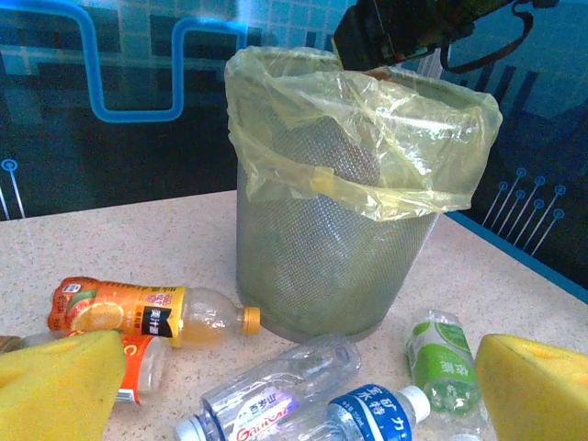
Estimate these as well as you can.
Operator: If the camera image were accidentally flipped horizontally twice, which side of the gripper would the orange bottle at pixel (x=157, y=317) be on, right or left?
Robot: left
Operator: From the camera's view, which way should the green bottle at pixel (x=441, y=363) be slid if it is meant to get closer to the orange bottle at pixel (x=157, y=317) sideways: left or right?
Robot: left
